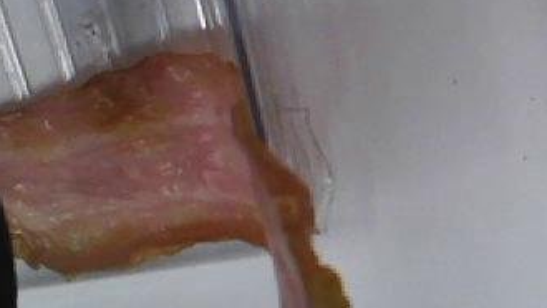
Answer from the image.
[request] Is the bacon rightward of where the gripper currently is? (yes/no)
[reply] No
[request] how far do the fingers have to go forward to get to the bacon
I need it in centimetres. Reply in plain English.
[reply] The approach-axis offset between the TCP and the bacon is 5.2 cm.
